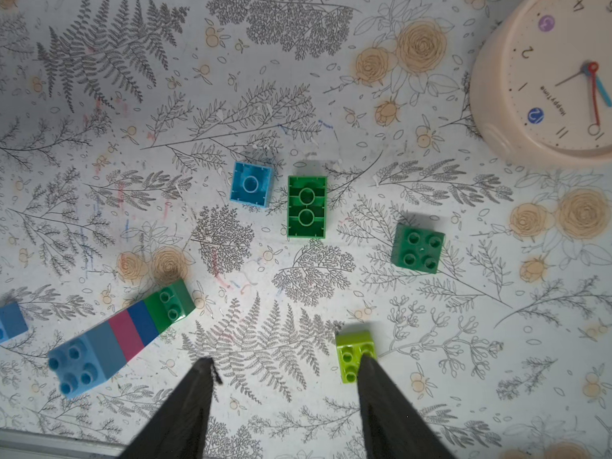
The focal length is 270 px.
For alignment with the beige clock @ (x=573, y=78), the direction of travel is right.
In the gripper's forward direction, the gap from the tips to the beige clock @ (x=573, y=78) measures 14.8 centimetres.
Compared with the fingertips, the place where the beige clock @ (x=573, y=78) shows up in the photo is higher.
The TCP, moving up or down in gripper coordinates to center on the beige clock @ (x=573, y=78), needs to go 8.6 centimetres up.
